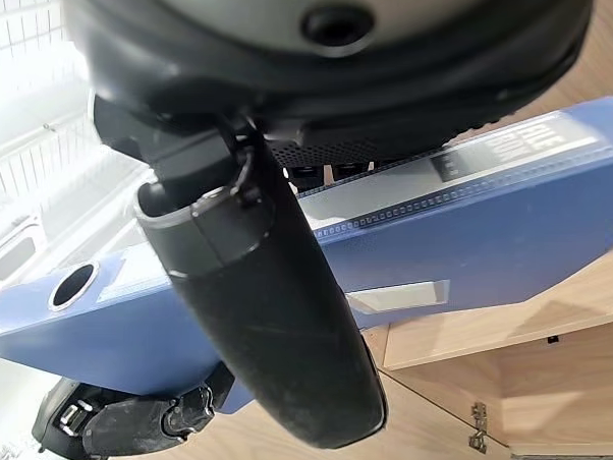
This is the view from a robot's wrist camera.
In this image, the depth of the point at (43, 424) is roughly 232 millimeters.
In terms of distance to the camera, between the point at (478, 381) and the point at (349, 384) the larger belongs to the point at (478, 381).
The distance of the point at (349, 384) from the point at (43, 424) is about 286 millimeters.
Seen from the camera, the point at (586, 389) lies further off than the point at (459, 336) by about 114 millimeters.
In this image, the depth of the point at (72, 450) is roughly 232 millimeters.
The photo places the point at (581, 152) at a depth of 92 millimeters.
